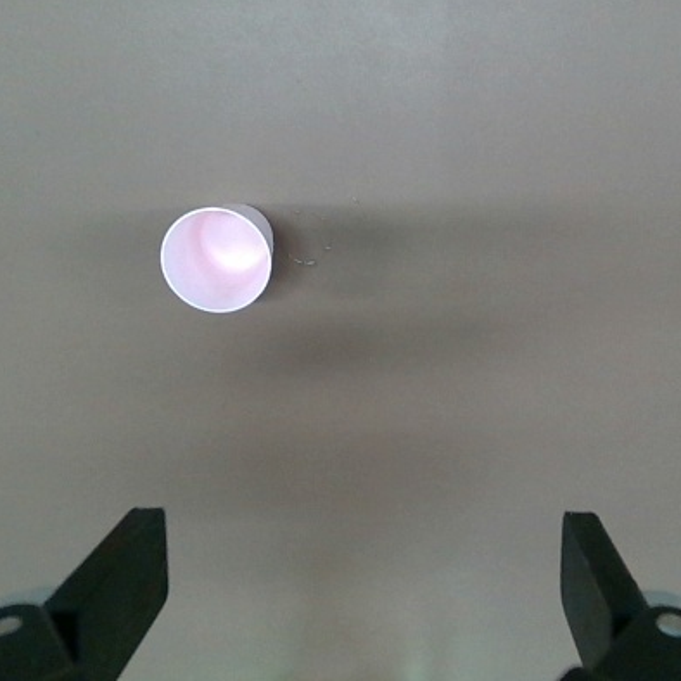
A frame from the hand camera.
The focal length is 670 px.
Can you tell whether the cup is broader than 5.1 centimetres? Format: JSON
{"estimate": true}
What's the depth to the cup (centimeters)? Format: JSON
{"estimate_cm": 53.5}
